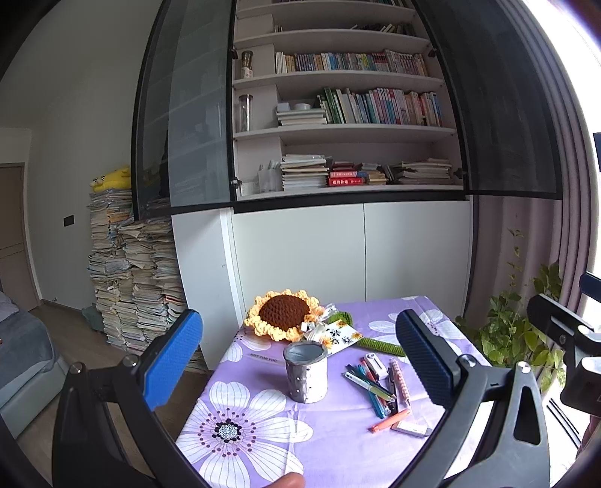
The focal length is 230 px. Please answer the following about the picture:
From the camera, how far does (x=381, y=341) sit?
455 mm

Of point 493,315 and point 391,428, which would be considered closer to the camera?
point 391,428

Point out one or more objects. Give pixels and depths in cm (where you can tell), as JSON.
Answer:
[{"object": "crocheted sunflower", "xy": [283, 313], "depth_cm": 54.9}, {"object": "bookshelf", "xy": [337, 112], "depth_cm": 91.7}, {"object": "purple flowered tablecloth", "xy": [330, 443]}, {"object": "white pen holder cup", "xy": [305, 373], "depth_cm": 31.7}, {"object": "orange marker", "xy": [389, 419], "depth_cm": 25.9}, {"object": "white eraser", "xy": [410, 429], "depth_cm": 23.1}]

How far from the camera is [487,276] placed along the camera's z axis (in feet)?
2.58

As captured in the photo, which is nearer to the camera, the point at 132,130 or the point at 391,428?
the point at 391,428

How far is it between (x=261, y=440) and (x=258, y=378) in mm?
154

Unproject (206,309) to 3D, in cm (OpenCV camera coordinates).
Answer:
(-40.9, 27.5, 89.8)

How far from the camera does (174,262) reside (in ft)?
3.10

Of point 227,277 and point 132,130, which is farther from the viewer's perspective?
point 227,277

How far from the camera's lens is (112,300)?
1055 millimetres

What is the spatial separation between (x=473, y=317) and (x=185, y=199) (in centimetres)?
132.9

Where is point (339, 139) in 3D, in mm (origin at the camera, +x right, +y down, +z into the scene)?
(180, -513, 1026)

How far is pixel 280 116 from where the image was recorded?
83.7 cm

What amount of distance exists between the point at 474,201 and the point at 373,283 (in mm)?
619

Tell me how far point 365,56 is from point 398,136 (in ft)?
1.59

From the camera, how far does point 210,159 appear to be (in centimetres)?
71.2

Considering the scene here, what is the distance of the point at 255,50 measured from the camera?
0.80 meters

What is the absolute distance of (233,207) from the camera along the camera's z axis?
35.11 inches
